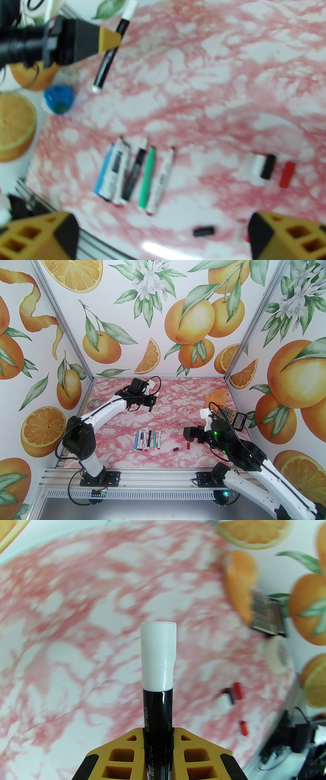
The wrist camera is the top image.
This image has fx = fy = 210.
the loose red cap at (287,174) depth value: 26 cm
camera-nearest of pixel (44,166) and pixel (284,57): pixel (284,57)
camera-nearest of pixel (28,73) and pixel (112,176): pixel (112,176)
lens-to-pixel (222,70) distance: 39 cm
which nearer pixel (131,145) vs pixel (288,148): pixel (288,148)
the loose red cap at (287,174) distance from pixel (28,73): 86 cm
